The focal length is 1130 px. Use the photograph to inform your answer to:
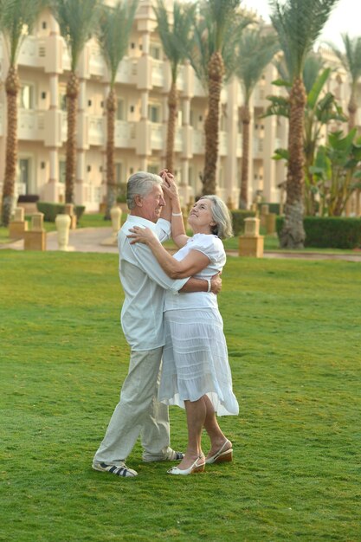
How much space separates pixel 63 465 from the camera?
7.04 meters

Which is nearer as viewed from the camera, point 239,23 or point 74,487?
point 74,487

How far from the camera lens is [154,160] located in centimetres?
6600

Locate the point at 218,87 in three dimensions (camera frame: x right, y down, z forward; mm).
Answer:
(1249, -6006, 37188)

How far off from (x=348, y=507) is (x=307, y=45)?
26135mm

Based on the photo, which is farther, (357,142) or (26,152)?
(26,152)

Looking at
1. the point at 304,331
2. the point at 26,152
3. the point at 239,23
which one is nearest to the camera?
the point at 304,331

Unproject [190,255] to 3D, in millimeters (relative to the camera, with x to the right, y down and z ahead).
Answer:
(56, -89, 6648)

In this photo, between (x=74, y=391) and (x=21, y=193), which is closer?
(x=74, y=391)

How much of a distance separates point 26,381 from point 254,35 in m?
48.3

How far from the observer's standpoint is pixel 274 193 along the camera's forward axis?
7531 cm

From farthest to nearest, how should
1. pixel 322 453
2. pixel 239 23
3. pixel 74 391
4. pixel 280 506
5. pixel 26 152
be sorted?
1. pixel 26 152
2. pixel 239 23
3. pixel 74 391
4. pixel 322 453
5. pixel 280 506

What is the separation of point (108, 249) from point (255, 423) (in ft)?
73.8

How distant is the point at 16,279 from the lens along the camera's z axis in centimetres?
2023

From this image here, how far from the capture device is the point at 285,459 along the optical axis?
7344mm

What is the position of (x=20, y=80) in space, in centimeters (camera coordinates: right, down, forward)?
(-771, -914, 5456)

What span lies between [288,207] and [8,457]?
25.1m

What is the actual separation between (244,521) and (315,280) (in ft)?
51.3

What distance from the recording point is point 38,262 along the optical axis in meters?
23.5

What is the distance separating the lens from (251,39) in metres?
55.8

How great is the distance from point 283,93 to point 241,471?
2847 inches

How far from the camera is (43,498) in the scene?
20.7 feet

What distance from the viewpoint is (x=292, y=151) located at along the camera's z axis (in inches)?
1253
